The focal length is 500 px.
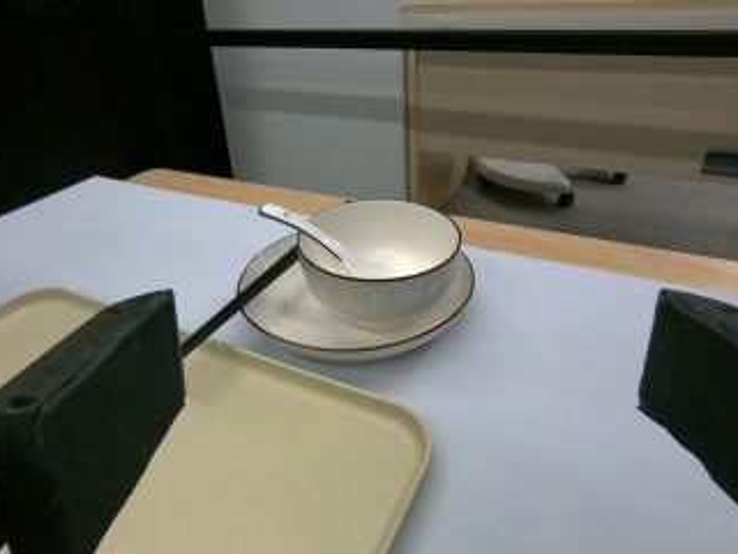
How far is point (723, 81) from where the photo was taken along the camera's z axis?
3.705 feet

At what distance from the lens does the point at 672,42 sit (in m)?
0.982

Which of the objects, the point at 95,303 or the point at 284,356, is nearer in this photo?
the point at 284,356

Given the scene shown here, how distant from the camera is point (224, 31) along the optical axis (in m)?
1.348

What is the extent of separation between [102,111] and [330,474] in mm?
1306

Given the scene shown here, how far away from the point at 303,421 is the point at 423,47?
1107 millimetres

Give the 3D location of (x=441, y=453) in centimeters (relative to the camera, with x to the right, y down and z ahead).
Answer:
(4.1, 9.9, 28.1)

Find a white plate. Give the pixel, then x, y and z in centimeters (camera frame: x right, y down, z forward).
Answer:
[282,315], at (-6.6, 2.9, 38.5)

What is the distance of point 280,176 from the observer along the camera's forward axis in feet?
5.907

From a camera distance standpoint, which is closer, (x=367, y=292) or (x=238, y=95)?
(x=367, y=292)

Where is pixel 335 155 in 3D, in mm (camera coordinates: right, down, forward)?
(-111, -401, 1660)

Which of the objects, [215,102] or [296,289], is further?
[215,102]

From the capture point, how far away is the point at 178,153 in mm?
1501

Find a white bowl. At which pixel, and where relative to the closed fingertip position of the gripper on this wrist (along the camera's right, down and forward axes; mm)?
(381, 257), offset (2, -22, 280)

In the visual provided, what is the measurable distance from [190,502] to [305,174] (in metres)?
1.567

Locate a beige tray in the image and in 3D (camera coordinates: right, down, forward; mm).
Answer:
(270, 462), at (-55, 103, 278)

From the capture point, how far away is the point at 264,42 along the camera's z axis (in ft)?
4.290

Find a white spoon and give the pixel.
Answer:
[314, 236]

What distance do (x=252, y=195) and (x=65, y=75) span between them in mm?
838

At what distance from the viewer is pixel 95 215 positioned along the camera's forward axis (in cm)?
58.2

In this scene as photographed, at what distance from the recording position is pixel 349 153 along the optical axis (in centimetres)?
163.5
